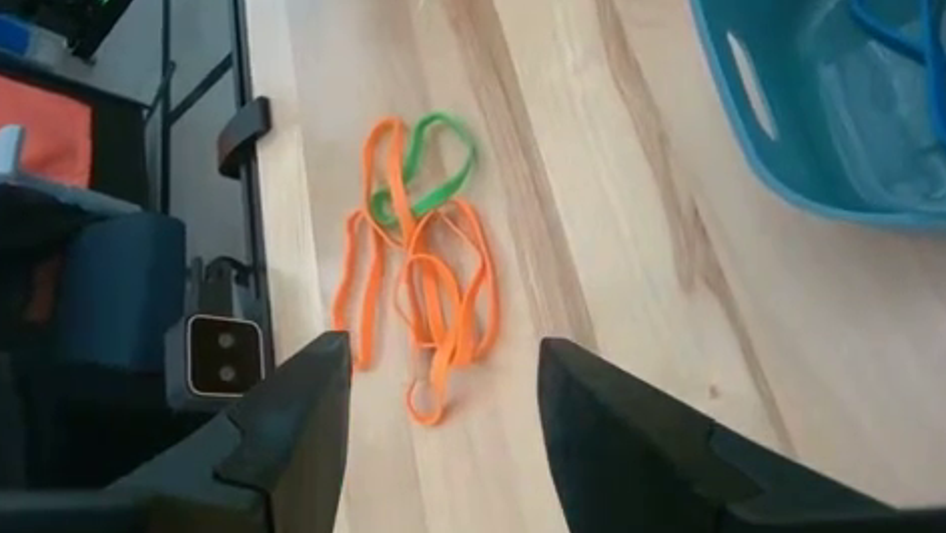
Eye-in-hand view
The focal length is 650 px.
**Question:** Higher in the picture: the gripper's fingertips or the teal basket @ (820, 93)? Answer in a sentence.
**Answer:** The teal basket @ (820, 93) is higher in the picture.

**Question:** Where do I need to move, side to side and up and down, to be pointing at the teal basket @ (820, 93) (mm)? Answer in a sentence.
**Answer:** In the plane normal to the approach direction, the tool must move to align with the teal basket by 117mm right and 32mm up.

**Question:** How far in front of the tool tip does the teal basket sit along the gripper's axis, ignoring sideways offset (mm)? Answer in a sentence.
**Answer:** Only counting the approach direction, the teal basket is forward of the fingertip plane by 99mm.

